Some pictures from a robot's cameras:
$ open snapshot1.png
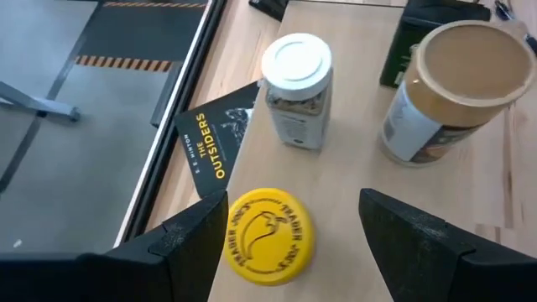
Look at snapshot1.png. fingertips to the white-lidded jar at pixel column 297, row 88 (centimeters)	8.1
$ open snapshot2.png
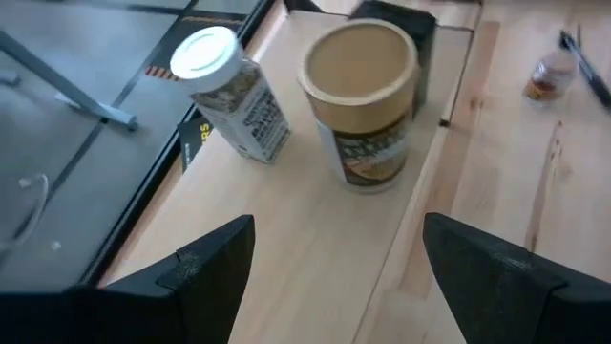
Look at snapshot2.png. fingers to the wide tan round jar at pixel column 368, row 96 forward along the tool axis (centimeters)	4.9
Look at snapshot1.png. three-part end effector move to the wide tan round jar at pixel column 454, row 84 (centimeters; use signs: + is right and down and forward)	9.1, -4.1, 5.6
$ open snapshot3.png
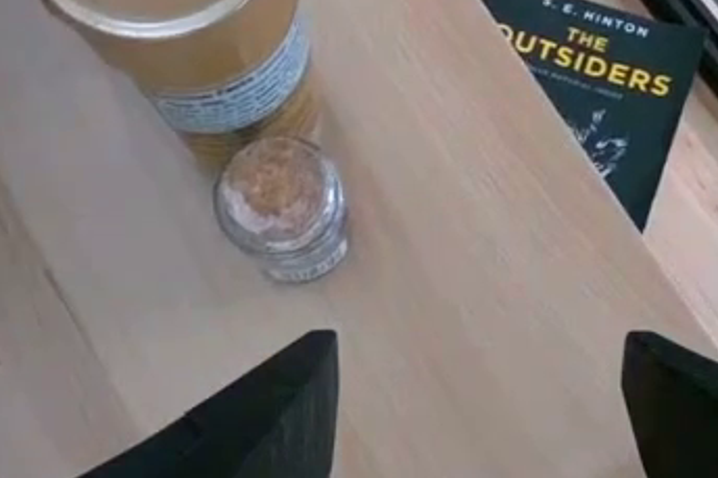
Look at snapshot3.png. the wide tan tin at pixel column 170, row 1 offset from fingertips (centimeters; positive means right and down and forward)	-6.8, -5.4, 6.6
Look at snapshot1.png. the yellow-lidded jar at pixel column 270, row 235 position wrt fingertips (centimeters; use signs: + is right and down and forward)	-1.0, 2.9, 1.7
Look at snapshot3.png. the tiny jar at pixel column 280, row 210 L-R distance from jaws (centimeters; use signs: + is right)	-5.1
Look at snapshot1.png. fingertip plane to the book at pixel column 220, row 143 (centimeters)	30.5
